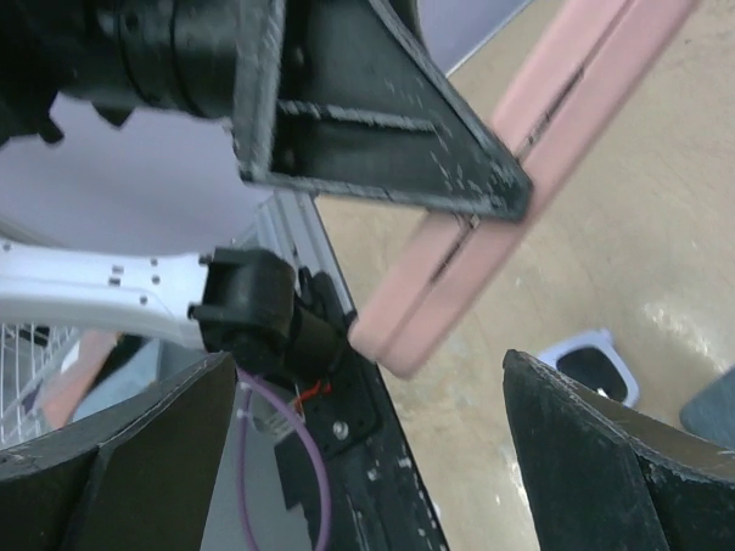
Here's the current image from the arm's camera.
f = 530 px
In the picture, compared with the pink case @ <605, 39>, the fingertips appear lower.
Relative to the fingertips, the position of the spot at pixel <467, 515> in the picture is lower.
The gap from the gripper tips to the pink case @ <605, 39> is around 11.9 cm.
